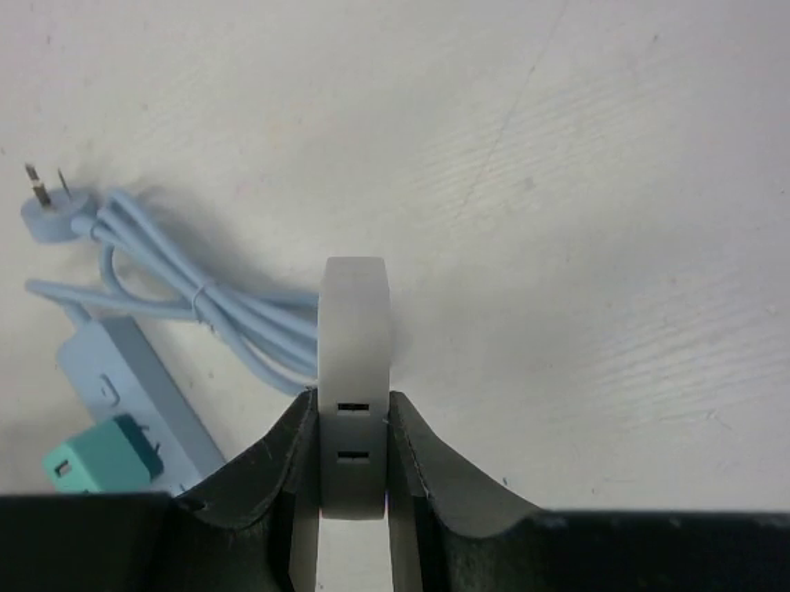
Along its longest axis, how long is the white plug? approximately 66 mm
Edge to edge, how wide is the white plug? approximately 16 mm
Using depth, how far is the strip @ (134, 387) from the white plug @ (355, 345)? approximately 218 mm
